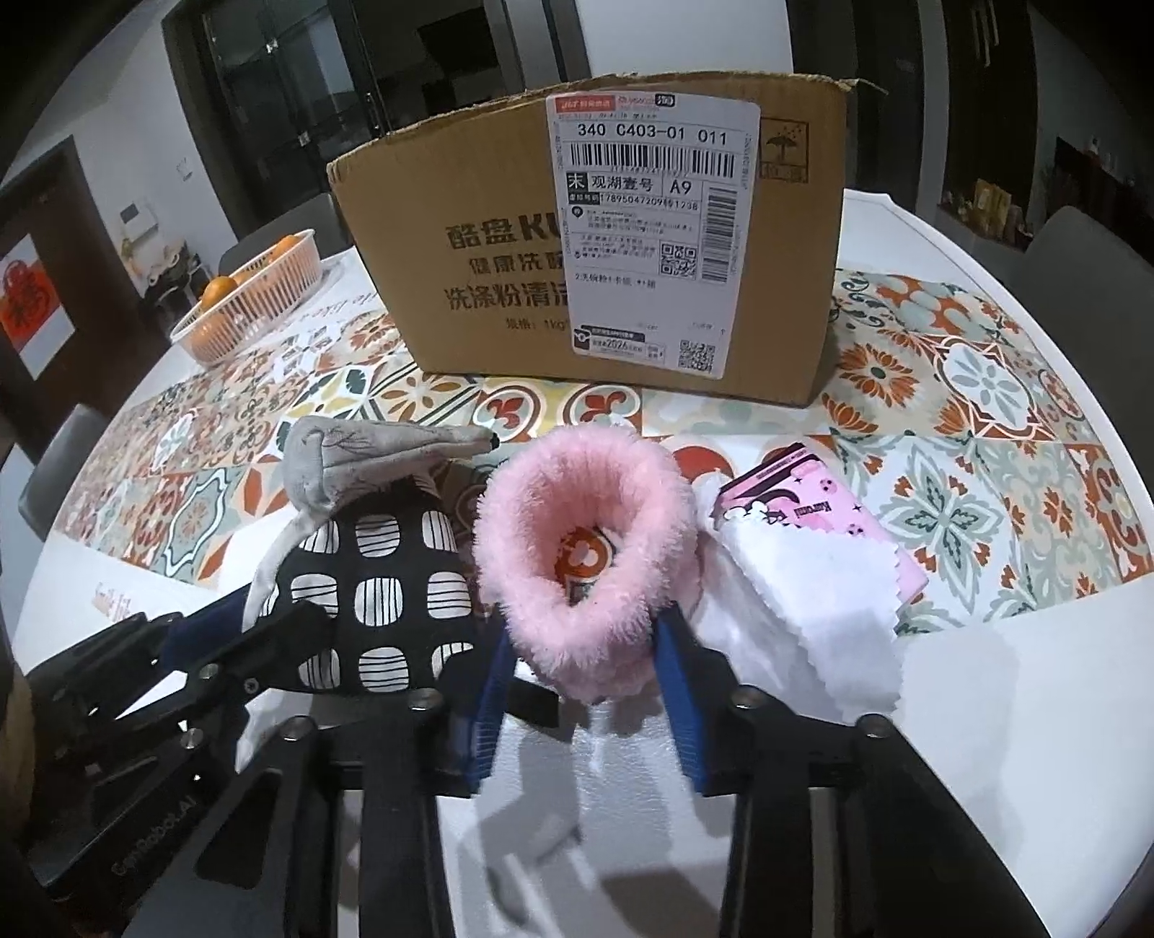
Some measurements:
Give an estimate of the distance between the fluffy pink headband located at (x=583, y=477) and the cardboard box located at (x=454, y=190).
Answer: 13.6cm
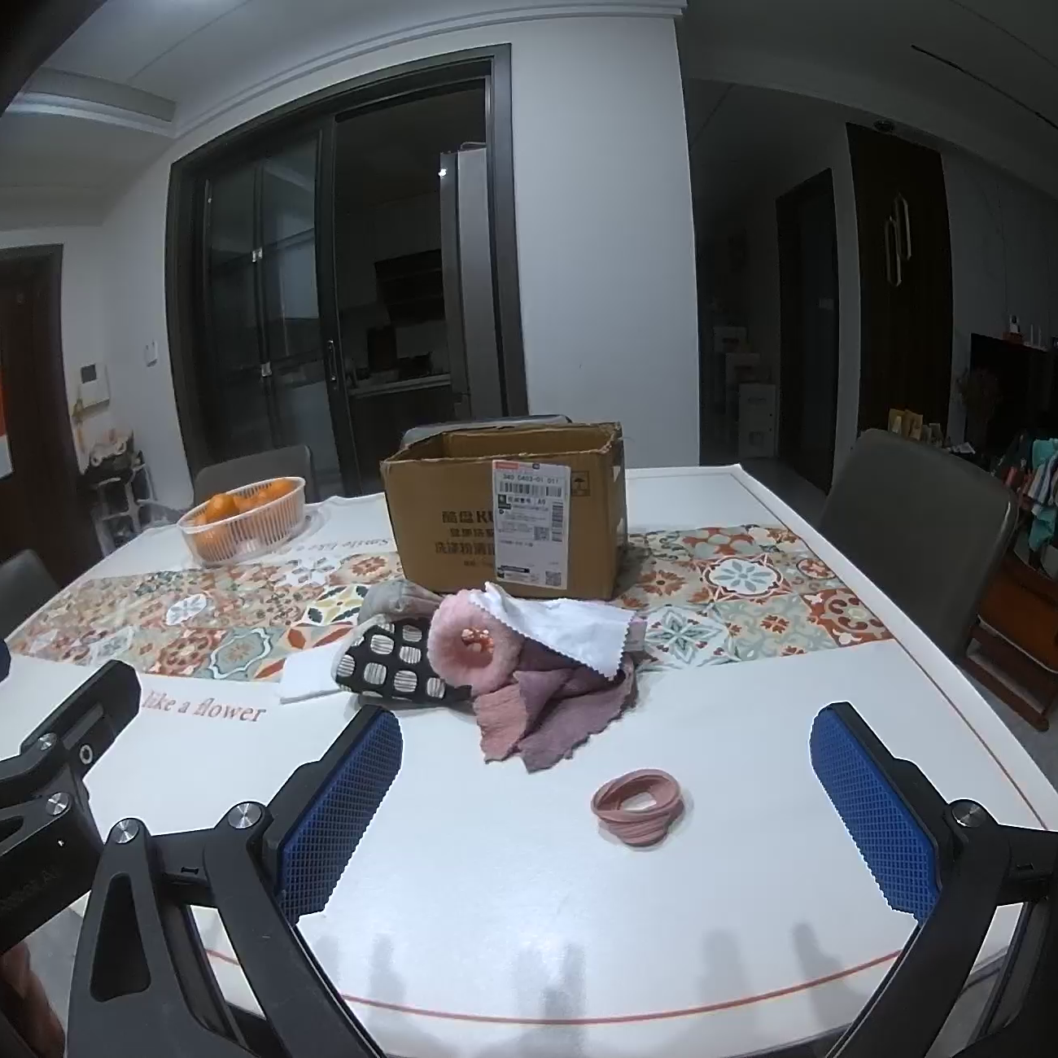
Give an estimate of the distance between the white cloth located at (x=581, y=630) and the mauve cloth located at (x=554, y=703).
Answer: 5.8cm
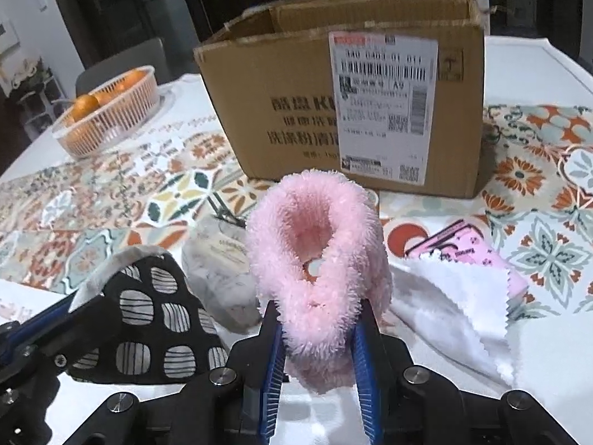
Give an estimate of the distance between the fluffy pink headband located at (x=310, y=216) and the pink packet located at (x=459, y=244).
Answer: 12.3cm
